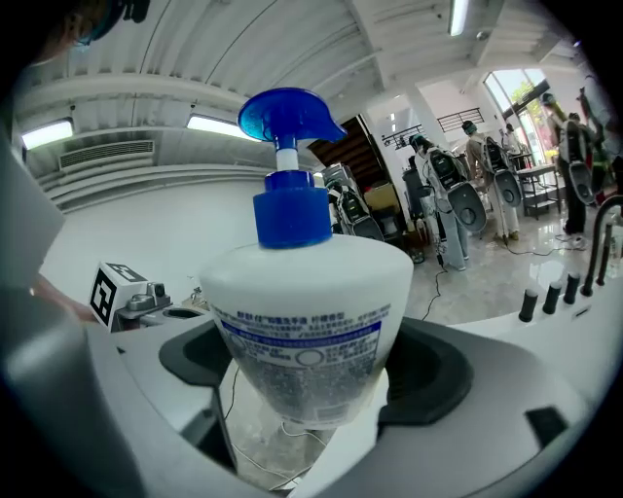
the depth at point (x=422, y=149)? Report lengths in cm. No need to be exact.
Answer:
It's 119 cm away.
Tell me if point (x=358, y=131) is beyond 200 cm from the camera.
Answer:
Yes.
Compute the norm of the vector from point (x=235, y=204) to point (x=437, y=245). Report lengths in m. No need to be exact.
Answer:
roughly 3.66 m
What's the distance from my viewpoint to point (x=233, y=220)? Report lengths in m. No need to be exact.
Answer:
Somewhere near 2.76 m.
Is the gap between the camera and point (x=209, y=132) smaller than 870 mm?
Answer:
No.
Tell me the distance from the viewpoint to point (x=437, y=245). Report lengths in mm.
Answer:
It's about 1693 mm away.
